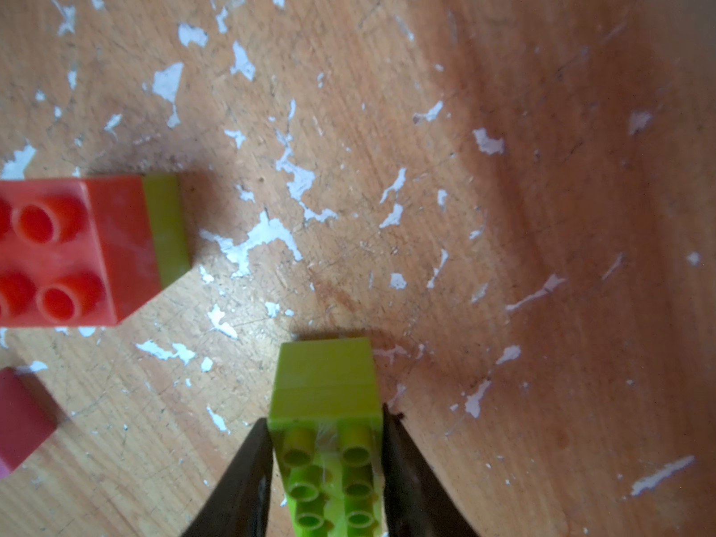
camera to the green brick located at (325,381) distance pls
Report lengths in centimetres. No need to be exact. Roughly 9 cm
I want the one farther from the camera, the surface at (385,305) or the surface at (5,219). The surface at (385,305)
Is the camera more than 22 cm away from the surface at (286,120)? No
Work out which of the surface at (360,365) and the surface at (594,477) is closer to the camera. The surface at (360,365)
Which is farther away in this picture, the surface at (398,476) or the surface at (274,516)? The surface at (274,516)
What distance is there between the green brick located at (325,381) and the surface at (385,305) in centimetres? No need to be exact. Roughly 3 cm
Any idea how far the surface at (594,477) is from the surface at (274,516) in centimetres? No need to be exact. Roughly 14 cm
